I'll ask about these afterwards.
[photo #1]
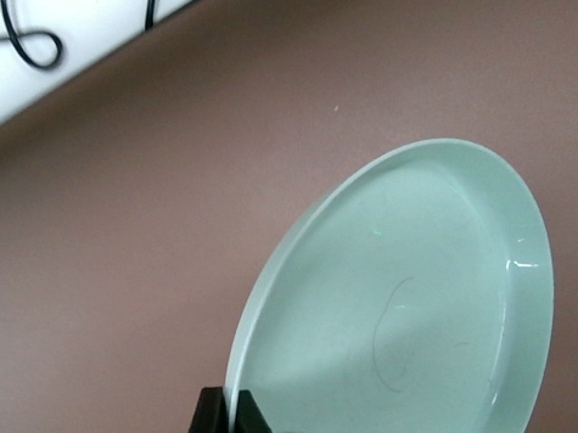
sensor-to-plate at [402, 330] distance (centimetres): 18
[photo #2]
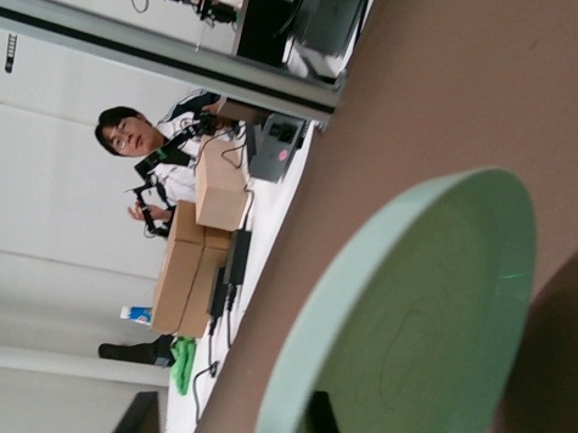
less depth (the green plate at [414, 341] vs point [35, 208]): green plate at [414, 341]
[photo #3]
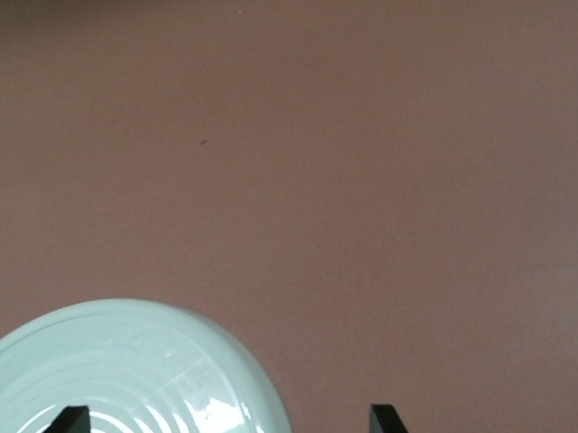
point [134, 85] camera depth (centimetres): 34
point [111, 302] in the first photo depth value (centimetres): 40
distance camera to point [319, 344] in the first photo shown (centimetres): 16
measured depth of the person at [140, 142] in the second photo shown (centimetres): 180
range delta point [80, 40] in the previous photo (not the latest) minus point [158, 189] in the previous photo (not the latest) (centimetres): -139
